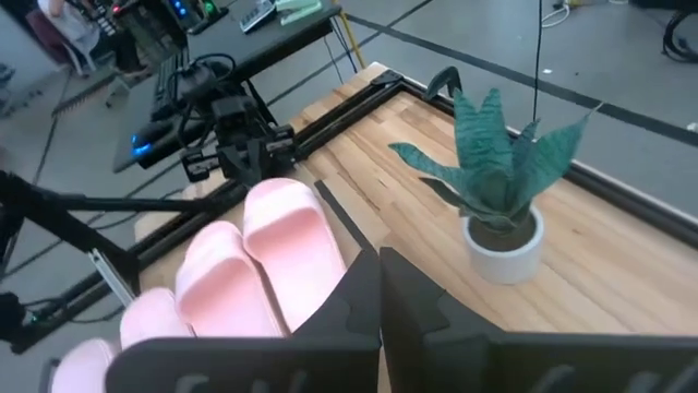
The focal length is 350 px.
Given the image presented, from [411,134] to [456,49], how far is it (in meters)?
2.085

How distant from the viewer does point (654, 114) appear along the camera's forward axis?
1.583 meters

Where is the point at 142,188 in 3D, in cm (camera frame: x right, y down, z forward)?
(-154.4, -8.4, 267.1)

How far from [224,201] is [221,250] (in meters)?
0.400

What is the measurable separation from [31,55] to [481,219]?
641.3 centimetres

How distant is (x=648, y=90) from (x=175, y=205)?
6.905ft

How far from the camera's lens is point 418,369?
0.217 ft

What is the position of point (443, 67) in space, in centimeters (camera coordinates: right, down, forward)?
(66.6, -90.3, 241.4)

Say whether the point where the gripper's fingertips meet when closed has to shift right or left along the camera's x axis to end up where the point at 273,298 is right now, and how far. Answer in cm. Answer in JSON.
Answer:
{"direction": "left", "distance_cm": 9.4}

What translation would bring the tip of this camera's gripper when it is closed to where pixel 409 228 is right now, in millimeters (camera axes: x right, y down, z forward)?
(95, 30, 479)

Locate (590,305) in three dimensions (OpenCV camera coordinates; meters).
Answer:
(0.295, 0.127, 0.422)

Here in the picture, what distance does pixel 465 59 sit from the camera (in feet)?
7.796

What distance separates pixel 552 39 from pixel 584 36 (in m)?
0.165

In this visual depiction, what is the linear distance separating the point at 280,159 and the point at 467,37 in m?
2.295

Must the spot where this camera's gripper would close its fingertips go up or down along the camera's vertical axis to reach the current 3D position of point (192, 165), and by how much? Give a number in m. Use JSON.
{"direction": "up", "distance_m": 0.071}

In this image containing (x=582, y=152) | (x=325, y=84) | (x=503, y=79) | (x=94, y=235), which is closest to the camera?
(x=94, y=235)

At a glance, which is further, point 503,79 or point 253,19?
point 503,79

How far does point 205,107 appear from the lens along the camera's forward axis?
0.574 metres

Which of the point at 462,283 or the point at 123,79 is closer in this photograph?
the point at 462,283

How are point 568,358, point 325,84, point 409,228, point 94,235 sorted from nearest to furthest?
point 568,358 → point 409,228 → point 94,235 → point 325,84

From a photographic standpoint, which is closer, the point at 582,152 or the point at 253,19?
the point at 253,19

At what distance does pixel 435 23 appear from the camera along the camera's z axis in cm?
285.2

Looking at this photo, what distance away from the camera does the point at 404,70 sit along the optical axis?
2.574 meters

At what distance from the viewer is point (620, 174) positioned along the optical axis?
1458 millimetres

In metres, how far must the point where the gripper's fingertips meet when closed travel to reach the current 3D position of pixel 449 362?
0.057

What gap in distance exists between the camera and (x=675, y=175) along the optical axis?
1377 mm

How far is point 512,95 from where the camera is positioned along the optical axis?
78.11 inches
